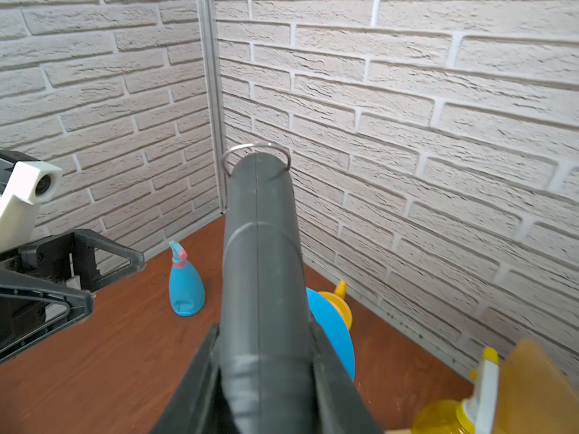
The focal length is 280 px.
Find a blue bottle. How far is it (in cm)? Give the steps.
Position in the image: (187, 287)
Edge pixels: (187, 255), (187, 316)
Apparent span = 316 − 255 = 61 px
Real span ≈ 15.0 cm
Depth = focal length × real span ÷ apparent span = 280 × 15.0 ÷ 61 = 68.9 cm
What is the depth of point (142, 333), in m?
0.653
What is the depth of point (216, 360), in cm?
7.2
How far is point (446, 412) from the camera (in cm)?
37.2
